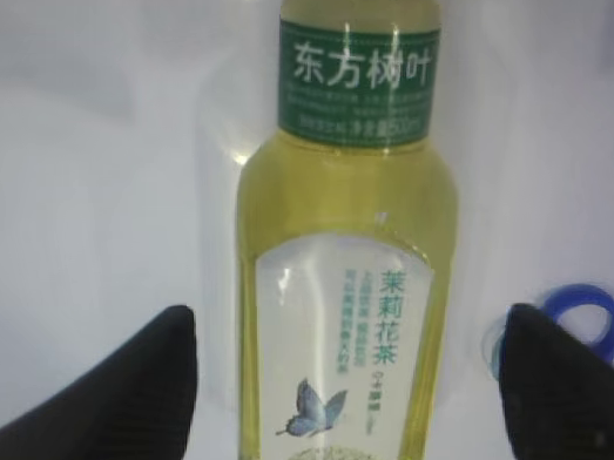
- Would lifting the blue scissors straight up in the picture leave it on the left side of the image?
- no
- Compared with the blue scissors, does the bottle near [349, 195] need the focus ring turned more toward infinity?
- no
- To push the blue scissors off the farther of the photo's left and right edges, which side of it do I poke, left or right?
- right
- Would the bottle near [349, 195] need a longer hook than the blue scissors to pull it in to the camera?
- no
